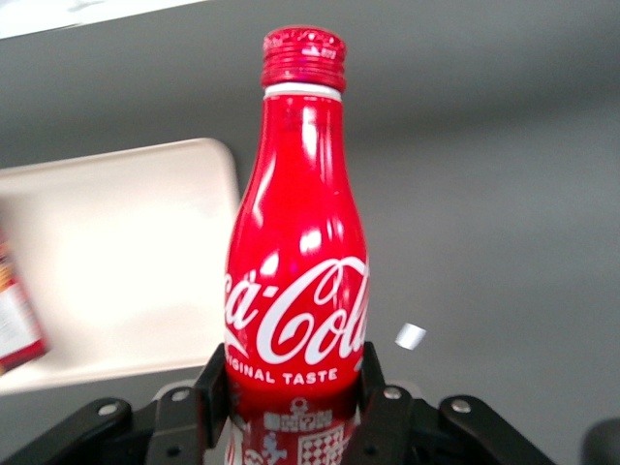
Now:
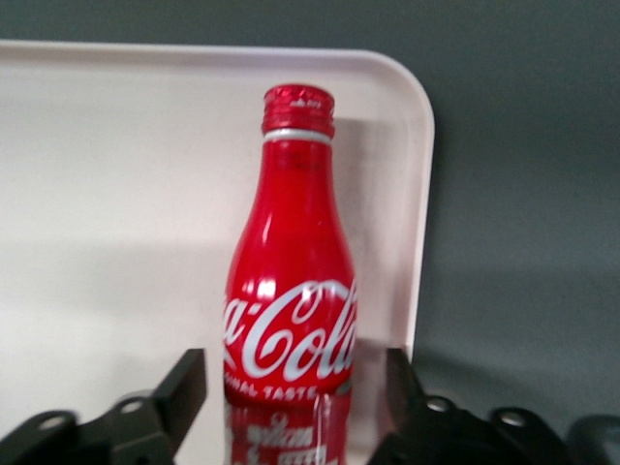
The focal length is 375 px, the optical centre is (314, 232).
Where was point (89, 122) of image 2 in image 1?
[90, 186]
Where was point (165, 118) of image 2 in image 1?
[123, 177]
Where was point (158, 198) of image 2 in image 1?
[129, 210]
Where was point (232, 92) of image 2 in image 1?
[148, 161]
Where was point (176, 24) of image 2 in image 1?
[118, 137]
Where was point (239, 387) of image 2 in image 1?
moved
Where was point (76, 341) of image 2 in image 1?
[108, 280]
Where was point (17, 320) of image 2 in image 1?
[79, 278]
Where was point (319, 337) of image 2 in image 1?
moved
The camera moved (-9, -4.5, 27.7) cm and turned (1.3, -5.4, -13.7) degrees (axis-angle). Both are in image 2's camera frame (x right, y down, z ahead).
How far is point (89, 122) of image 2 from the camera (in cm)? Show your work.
In image 1: (90, 186)
Lens distortion: small
Corrected for the turn = (90, 186) rotated by (-1.3, 5.4, 13.7) degrees = (151, 152)
Disparity in x = 151 - 89 = 62 px
Pixels from centre = 151 - 314 = -163 px
Depth = (focal length * move right - pixels from centre * move ahead) / disparity = (375 * (-9) - (-163) * 27.7) / 62 = (-3375 - (-4515.1)) / 62 = 1140.1 / 62 = 18.4 cm
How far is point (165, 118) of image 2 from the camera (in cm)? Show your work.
In image 1: (123, 177)
Lens distortion: small
Corrected for the turn = (123, 177) rotated by (-1.3, 5.4, 13.7) degrees = (182, 150)
Disparity in y = 150 - 118 = 32 px
Pixels from centre = 150 - 232 = -82 px
Depth = (focal length * move down - pixels from centre * move ahead) / disparity = (375 * (-4.5) - (-82) * 27.7) / 32 = (-1687.5 - (-2271.4)) / 32 = 583.9 / 32 = 18.2 cm
